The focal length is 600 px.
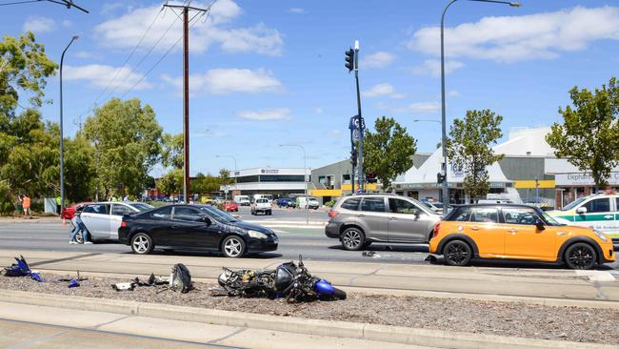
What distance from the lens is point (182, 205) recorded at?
52.6ft

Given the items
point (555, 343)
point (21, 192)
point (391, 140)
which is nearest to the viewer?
point (555, 343)

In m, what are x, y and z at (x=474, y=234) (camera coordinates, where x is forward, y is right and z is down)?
(13.45, 3.71, 1.34)

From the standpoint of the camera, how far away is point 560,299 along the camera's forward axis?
8.72 m

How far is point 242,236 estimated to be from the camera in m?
15.1

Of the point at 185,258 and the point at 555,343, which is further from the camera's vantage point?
the point at 185,258

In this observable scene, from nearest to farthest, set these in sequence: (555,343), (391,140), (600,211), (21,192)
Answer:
1. (555,343)
2. (600,211)
3. (21,192)
4. (391,140)

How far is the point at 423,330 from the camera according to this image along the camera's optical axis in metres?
6.60

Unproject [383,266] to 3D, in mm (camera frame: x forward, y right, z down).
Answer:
(13375, 1651, 2055)

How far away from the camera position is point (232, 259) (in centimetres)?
1471

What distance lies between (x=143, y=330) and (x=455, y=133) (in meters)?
43.8

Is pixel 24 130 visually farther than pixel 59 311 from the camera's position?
Yes

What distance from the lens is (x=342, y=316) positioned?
7547mm

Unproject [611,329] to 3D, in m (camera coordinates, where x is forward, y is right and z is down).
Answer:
(6.85, 3.46, 1.77)

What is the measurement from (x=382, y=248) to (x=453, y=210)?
457 cm

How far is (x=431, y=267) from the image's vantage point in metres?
13.2

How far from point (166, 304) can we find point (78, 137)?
5866 centimetres

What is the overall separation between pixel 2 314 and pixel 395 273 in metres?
7.25

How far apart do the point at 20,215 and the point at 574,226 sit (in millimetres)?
41662

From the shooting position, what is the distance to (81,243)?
19.7m

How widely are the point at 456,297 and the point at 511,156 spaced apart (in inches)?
2319

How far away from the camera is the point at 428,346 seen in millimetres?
6461
